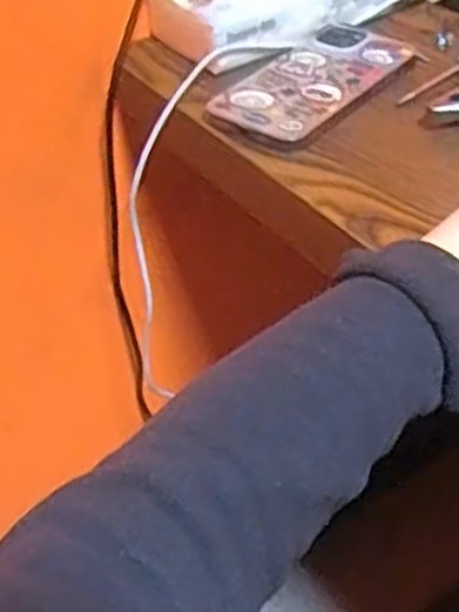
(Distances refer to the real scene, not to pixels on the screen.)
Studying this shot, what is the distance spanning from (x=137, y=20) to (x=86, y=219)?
0.514ft

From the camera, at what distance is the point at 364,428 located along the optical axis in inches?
12.16

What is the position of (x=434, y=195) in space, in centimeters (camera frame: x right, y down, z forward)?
(11.0, -5.9, 46.3)

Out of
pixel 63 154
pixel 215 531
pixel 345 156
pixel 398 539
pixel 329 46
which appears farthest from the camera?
pixel 398 539

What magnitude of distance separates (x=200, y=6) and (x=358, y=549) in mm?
769

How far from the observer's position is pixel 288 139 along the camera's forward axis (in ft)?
1.62

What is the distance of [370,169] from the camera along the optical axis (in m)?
0.48

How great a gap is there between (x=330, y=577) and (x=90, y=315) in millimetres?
564

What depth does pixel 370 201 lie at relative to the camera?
458mm

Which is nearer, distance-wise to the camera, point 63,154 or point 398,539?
point 63,154

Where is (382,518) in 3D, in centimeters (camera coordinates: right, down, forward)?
(19.4, 27.0, 111.1)

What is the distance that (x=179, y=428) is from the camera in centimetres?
28.4

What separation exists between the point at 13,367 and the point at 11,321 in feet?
0.14

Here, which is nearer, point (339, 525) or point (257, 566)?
point (257, 566)

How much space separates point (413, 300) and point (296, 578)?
85.8 cm

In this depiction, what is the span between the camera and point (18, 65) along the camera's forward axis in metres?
0.58

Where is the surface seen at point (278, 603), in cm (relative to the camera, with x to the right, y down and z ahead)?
(6.1, 36.2, 107.5)

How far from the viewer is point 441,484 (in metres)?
1.10

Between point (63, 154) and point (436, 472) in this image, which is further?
point (436, 472)

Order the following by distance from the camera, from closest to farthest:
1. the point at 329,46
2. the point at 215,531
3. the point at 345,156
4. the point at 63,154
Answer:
the point at 215,531 < the point at 345,156 < the point at 329,46 < the point at 63,154

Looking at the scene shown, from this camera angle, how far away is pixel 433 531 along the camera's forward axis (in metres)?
1.08

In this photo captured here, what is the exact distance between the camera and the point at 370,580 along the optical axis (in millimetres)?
1086

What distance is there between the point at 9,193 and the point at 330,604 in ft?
2.26
